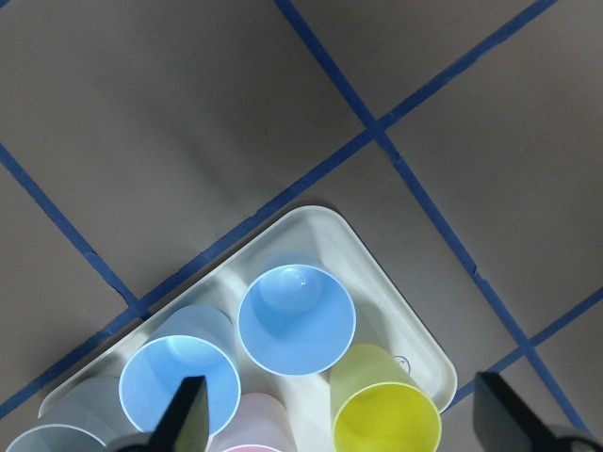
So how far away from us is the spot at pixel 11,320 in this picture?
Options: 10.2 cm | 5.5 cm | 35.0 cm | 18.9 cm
35.0 cm
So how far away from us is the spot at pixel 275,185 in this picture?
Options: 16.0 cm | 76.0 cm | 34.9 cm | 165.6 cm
34.9 cm
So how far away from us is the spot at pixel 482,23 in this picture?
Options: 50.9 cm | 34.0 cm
34.0 cm
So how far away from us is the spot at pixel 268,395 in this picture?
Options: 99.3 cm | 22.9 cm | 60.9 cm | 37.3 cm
37.3 cm
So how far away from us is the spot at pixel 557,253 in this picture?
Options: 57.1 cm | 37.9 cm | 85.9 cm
37.9 cm
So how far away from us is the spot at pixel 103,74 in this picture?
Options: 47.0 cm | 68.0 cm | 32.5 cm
32.5 cm
